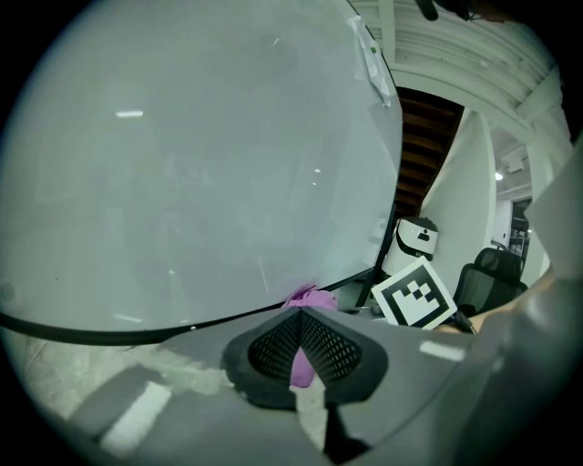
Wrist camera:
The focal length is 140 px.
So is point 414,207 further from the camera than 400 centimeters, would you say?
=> no
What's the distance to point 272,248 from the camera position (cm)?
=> 23.3 centimeters
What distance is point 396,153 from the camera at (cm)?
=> 48.0 centimeters
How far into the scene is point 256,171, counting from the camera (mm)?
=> 176 millimeters
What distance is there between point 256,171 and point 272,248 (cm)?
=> 12.6 centimeters
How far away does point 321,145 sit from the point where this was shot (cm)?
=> 22.6 centimeters
